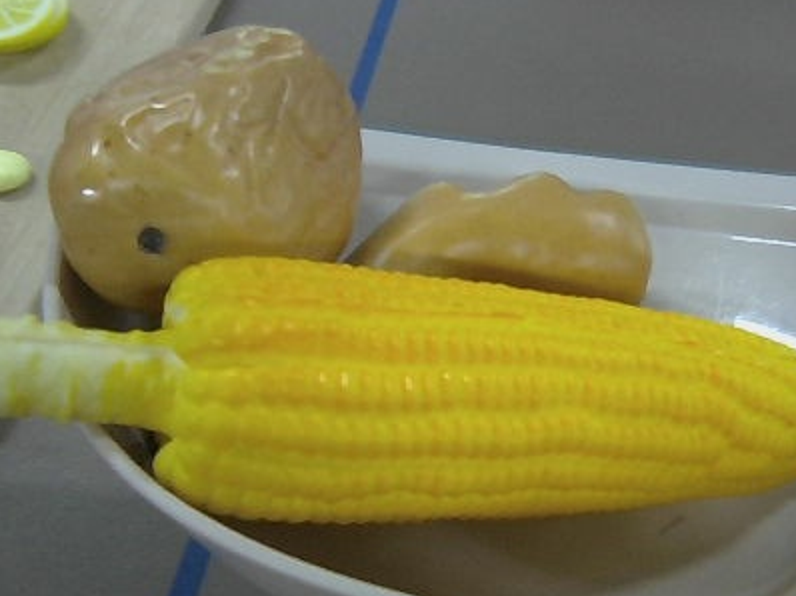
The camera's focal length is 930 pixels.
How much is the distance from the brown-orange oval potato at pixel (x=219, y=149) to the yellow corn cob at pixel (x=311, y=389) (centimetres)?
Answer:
Roughly 5.6 centimetres.
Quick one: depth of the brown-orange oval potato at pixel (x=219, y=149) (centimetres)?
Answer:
Close to 19.4 centimetres.
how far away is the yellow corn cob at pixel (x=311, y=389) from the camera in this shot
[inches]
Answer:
About 7.1 inches from the camera.
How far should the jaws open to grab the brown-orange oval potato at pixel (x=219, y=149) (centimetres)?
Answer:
It's about 6.8 centimetres across.
